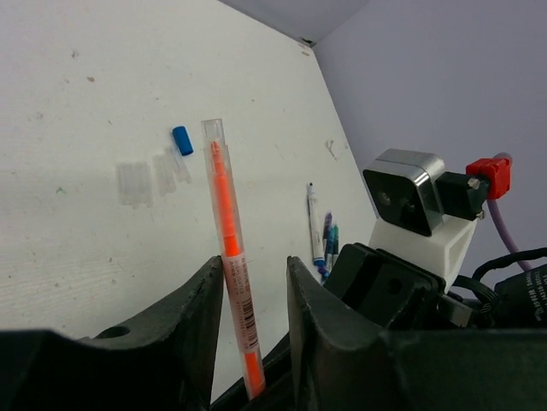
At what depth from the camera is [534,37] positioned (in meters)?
0.56

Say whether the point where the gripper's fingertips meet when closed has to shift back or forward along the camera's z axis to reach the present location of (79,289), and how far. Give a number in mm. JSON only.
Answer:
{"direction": "forward", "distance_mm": 110}

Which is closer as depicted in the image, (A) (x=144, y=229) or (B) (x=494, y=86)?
(A) (x=144, y=229)

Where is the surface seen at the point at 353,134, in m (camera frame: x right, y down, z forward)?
(0.173, -0.171, 0.772)

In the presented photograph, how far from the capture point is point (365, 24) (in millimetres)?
740

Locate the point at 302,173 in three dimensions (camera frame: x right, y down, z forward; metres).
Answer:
(0.040, -0.057, 0.553)

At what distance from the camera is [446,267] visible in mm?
170

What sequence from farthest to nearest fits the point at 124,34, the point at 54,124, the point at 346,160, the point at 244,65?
the point at 346,160 > the point at 244,65 > the point at 124,34 > the point at 54,124

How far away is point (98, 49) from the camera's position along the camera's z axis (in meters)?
0.34

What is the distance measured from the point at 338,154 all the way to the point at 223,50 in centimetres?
29.4

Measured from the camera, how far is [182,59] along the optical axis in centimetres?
43.3

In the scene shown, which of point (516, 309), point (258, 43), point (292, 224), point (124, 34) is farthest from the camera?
point (258, 43)

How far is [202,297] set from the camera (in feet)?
0.31

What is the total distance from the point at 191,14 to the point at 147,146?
0.25 meters

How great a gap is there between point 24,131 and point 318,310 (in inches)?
11.66

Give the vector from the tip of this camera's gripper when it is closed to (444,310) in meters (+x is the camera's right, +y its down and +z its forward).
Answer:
(0.087, 0.024, 0.010)

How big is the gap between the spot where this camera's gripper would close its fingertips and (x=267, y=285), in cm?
26.9

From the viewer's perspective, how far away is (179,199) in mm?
355

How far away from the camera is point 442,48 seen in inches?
25.46

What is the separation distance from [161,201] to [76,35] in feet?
0.61

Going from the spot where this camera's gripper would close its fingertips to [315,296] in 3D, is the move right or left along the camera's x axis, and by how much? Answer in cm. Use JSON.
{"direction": "right", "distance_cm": 1.9}

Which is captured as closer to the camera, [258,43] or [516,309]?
[516,309]

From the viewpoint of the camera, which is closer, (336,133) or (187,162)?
(187,162)

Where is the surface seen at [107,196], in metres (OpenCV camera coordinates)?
(-0.155, -0.010, 0.299)

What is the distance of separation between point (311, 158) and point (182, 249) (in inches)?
12.71

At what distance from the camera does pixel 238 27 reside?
0.56 m

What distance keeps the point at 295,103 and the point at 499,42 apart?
380mm
